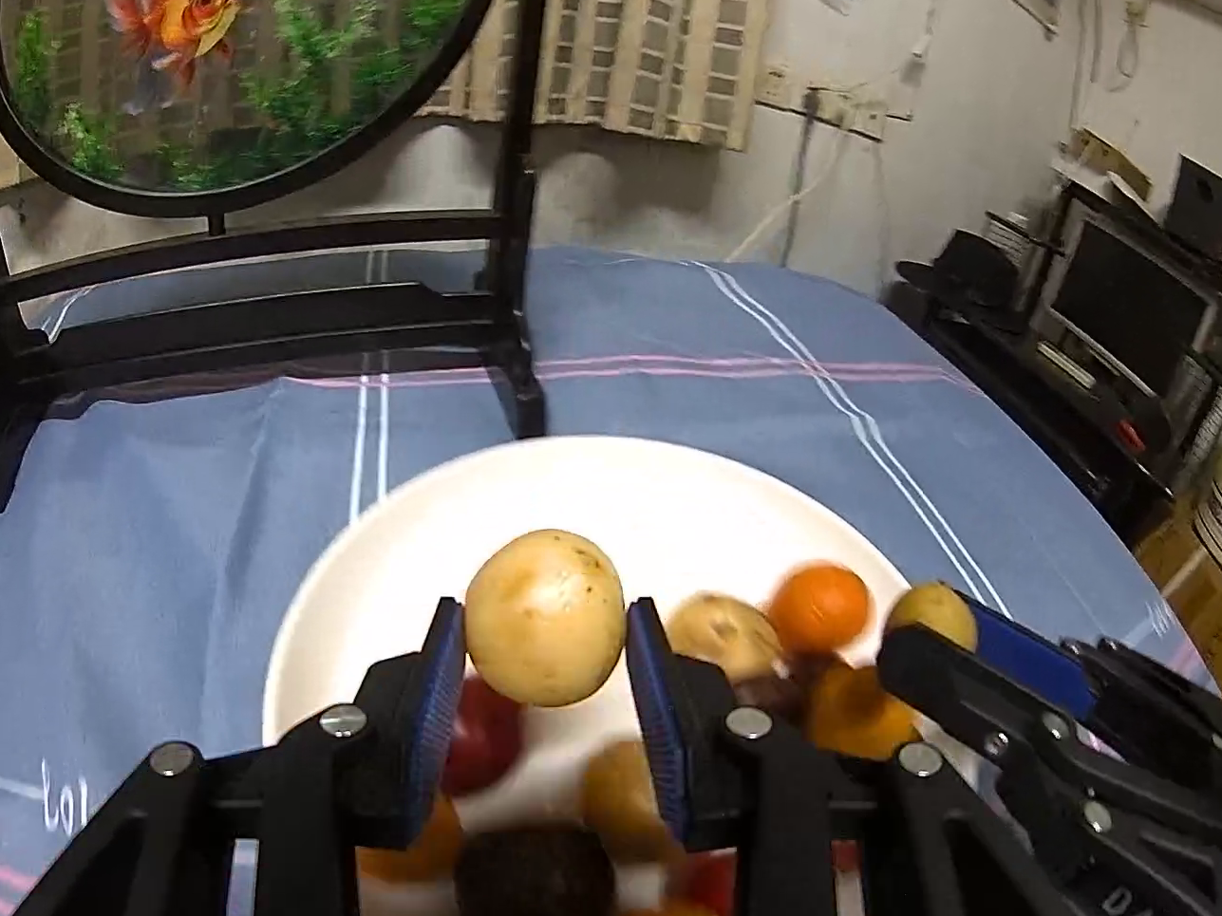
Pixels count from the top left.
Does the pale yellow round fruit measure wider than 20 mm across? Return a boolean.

True

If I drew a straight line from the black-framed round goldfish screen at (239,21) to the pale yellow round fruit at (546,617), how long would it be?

311 mm.

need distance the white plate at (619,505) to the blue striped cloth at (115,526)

250 mm.

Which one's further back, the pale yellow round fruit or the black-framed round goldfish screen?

The black-framed round goldfish screen.

